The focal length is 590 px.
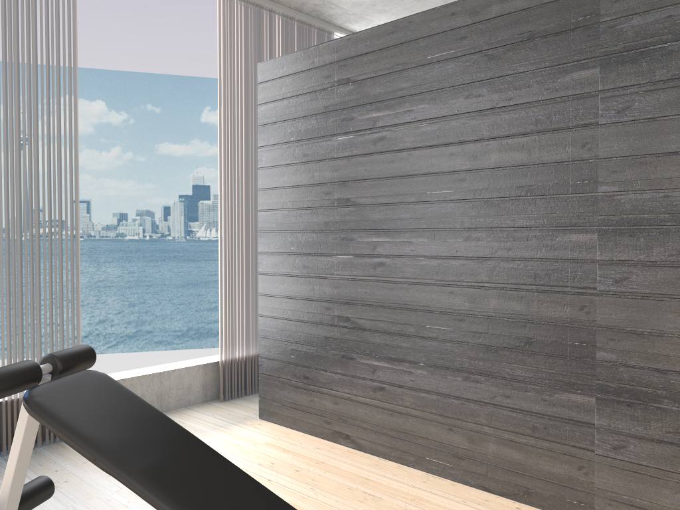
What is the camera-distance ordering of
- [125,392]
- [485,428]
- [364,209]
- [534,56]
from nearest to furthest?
1. [125,392]
2. [534,56]
3. [485,428]
4. [364,209]

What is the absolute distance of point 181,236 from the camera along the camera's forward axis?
3164cm

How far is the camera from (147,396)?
3.62 m

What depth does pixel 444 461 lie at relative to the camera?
8.81 feet

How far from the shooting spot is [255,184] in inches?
162

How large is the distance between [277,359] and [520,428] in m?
1.51

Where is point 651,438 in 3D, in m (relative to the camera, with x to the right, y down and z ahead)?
(1.11, 0.66, 2.10)

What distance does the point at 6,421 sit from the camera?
9.97 feet

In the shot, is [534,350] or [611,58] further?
[534,350]

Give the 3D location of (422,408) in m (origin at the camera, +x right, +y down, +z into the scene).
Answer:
(0.39, 0.72, 2.76)

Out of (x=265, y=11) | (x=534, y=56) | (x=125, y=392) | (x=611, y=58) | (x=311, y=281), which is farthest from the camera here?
(x=265, y=11)

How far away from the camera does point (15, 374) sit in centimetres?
159

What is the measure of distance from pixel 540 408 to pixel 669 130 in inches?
45.1

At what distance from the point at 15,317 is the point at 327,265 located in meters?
1.62

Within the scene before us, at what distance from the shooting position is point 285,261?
339 centimetres

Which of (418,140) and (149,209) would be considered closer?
(418,140)

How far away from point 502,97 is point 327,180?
1.05 metres

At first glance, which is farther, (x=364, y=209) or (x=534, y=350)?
(x=364, y=209)

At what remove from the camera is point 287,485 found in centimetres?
262

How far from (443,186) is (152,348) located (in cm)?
3097

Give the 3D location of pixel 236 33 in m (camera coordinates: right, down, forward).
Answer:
(-0.70, -1.50, 3.99)

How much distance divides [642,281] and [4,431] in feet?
9.85

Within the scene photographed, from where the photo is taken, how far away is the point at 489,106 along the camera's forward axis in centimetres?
249
